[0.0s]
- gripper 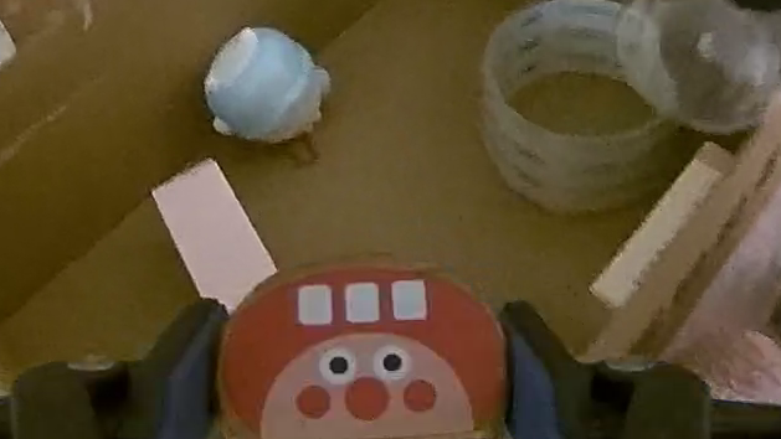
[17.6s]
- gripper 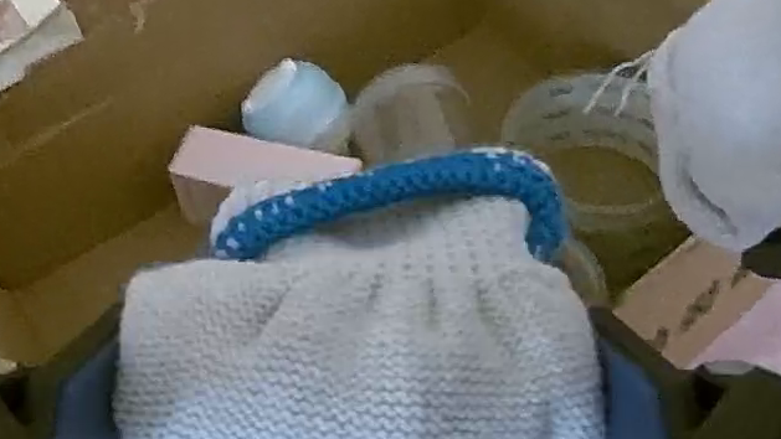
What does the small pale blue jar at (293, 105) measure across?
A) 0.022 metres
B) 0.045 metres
B

